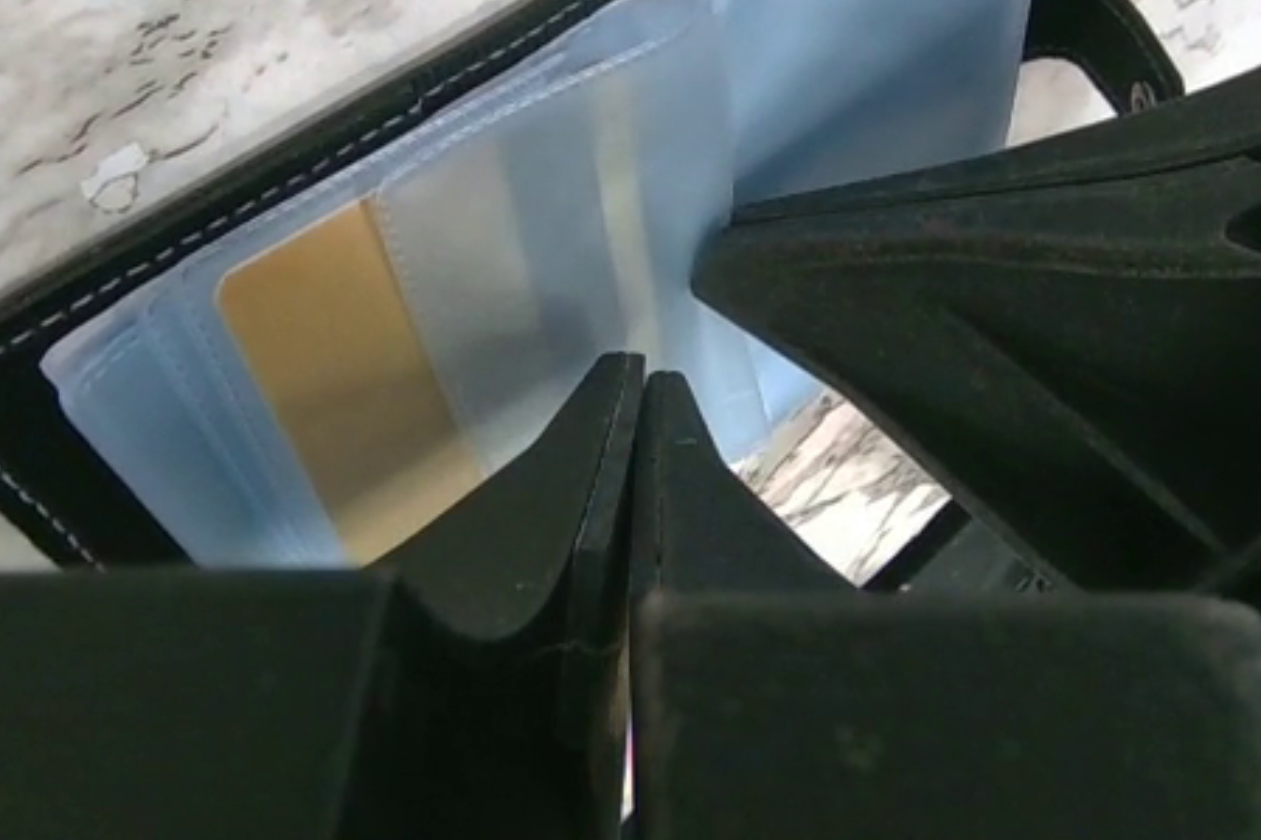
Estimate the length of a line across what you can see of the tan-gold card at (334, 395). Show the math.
Real size: about 1.8 cm
Endpoints: (281, 424), (423, 349)
Size in pixels = sqrt((423 - 281)^2 + (424 - 349)^2) = 161 px
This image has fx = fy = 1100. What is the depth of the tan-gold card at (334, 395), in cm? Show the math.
Depth = focal length * real size / size in pixels = 1100 * 1.8 / 161 = 12.3 cm
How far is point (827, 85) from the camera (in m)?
0.16
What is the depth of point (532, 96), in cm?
13.0
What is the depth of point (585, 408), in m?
0.12
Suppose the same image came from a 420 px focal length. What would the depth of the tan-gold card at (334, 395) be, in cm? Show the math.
Depth = focal length * real size / size in pixels = 420 * 1.8 / 161 = 4.7 cm
